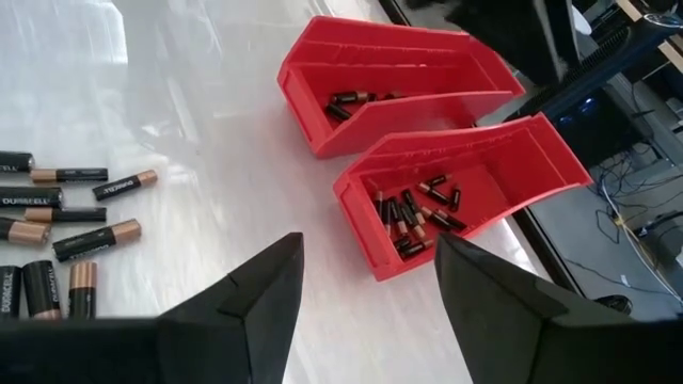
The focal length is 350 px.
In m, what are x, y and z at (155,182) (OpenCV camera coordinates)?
(-0.146, -0.005, 0.274)

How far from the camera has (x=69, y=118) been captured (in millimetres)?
268

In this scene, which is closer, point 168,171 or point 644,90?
point 168,171

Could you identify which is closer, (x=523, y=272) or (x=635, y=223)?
(x=523, y=272)

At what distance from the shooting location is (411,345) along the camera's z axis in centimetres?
30.7

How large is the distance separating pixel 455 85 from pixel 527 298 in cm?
49.3

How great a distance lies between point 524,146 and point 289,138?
0.305 m

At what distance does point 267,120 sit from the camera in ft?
1.177

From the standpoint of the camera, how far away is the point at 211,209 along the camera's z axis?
0.284m

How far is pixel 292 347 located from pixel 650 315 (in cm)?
286.7

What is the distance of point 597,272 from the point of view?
2159 mm

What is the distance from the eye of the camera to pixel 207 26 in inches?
15.26

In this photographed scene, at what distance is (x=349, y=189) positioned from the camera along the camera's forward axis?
0.304 m

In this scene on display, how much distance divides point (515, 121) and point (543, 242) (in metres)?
0.175

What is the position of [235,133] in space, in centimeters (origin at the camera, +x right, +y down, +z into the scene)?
(-9.9, -5.3, 33.2)

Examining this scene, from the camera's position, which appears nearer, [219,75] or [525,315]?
[525,315]

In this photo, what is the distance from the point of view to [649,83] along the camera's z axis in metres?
2.614

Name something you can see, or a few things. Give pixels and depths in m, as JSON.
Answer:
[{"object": "loose batteries", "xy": [70, 216], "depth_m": 0.229}]
